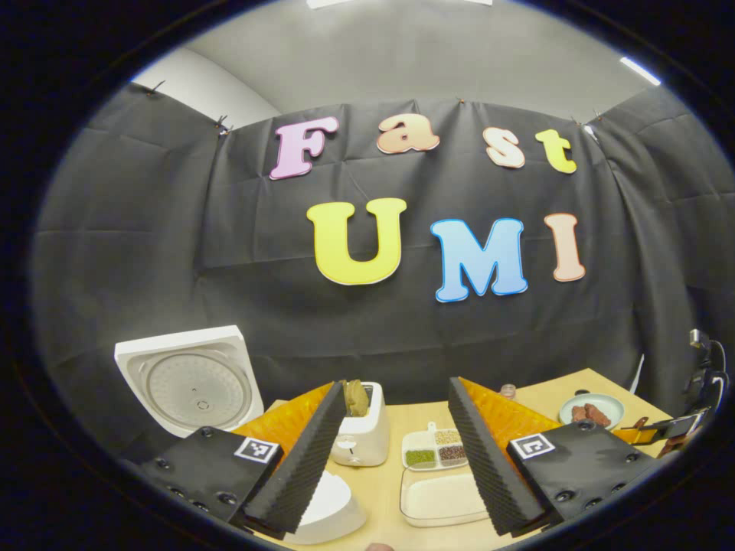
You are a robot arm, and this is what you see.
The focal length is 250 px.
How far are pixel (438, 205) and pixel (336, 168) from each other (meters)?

Close to 0.439 m.

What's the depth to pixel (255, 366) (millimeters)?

It's roughly 900 mm from the lens.

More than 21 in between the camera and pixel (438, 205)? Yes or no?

yes

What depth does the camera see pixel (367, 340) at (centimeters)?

88.5 cm.

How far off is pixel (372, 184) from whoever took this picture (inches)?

That's 34.8 in.

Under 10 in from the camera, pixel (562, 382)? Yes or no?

no

